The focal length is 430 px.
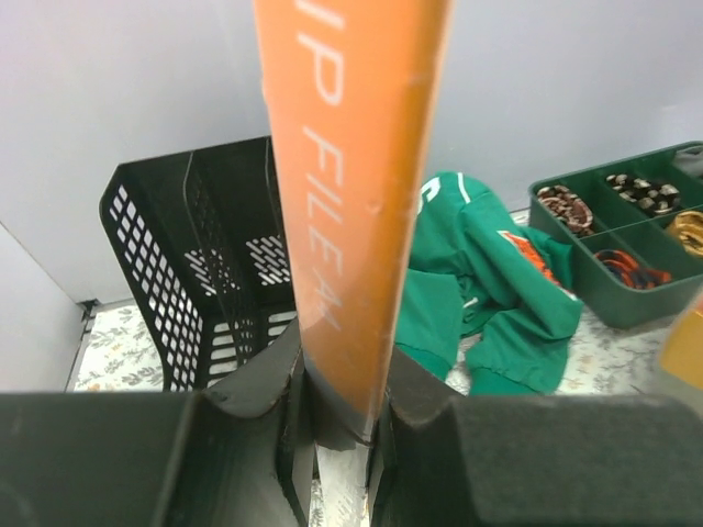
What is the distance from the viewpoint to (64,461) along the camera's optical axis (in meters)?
0.030

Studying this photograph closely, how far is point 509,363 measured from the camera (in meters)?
0.496

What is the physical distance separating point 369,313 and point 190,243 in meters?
0.515

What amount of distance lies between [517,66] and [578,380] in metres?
0.410

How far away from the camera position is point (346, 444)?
103 mm

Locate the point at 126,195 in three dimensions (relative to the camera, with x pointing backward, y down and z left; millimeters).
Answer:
(-461, -77, 233)

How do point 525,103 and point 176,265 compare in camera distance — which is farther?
point 525,103

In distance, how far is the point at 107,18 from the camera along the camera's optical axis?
45.1 cm

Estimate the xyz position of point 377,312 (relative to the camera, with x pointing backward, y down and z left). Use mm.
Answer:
(-68, 7, -5)

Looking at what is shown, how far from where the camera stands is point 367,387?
8.2 cm

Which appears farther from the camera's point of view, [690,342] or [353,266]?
[690,342]

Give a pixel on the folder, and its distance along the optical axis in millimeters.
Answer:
[358, 165], 52 millimeters

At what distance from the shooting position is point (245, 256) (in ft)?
1.865

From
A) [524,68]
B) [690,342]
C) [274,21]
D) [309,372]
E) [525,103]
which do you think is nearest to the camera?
[274,21]

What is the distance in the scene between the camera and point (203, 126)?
21.71 inches

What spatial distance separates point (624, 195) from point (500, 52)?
273 millimetres

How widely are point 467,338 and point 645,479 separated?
549 mm

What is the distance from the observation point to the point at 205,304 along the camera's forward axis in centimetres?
61.8
